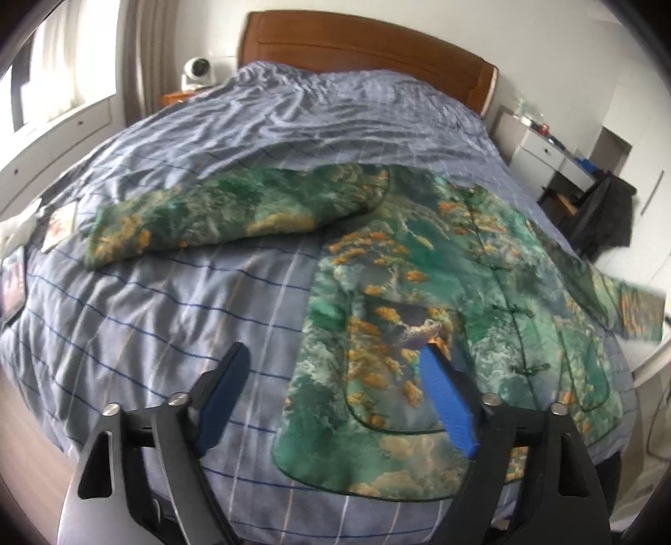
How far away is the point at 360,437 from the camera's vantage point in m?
0.167

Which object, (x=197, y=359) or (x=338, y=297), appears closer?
(x=197, y=359)

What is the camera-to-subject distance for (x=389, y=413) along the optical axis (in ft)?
0.599

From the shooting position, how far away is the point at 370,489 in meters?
0.144

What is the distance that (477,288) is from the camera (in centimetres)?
30.9

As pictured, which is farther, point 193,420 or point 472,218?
point 472,218

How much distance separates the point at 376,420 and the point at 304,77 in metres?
1.659

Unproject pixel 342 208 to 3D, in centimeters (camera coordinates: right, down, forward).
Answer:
(1.2, -9.3, 33.9)

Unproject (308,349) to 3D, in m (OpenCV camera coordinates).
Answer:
(-0.021, 0.061, 0.212)

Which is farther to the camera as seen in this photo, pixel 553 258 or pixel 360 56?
pixel 360 56

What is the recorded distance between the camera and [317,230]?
34.4 cm

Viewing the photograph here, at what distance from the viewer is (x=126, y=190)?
32.7 centimetres

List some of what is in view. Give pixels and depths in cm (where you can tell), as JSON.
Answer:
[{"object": "headboard", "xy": [365, 50]}, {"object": "bed", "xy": [167, 302], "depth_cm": 23.0}, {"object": "jacket", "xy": [440, 302], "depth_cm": 27.7}]

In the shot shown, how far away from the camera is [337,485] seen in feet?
0.466

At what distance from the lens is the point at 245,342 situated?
8.89 inches

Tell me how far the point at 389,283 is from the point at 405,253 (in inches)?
2.63

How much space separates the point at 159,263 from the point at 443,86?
190.2 cm

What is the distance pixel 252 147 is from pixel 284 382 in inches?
17.12
